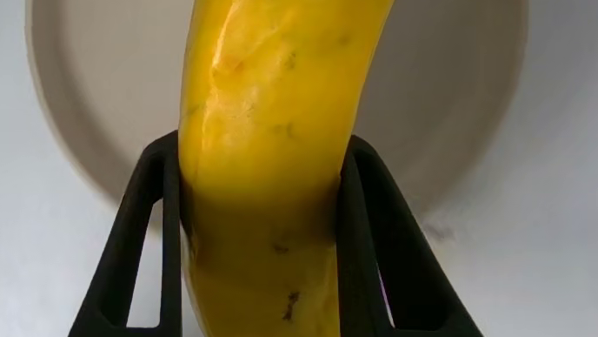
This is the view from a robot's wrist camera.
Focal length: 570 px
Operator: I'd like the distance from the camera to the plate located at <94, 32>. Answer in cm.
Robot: 26.4 centimetres
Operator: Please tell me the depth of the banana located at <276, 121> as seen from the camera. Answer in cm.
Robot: 10.9 centimetres
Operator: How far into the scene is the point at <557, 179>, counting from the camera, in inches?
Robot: 12.3 inches
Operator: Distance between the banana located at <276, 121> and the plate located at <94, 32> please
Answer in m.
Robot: 0.191 metres
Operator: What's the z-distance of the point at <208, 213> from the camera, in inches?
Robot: 4.7 inches
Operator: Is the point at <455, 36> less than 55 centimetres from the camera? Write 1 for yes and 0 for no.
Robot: 1
